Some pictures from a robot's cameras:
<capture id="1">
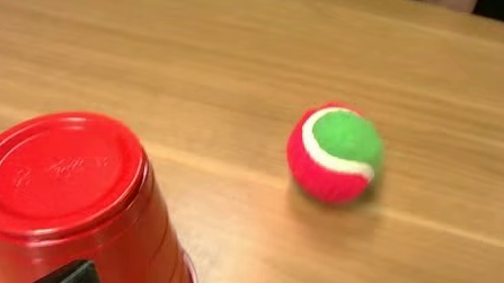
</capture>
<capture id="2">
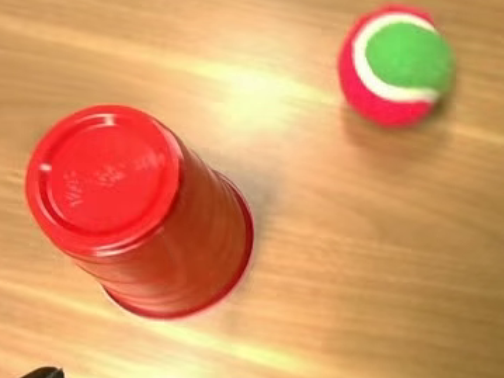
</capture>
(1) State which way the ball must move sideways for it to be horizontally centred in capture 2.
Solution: left
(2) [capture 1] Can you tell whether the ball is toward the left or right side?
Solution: right
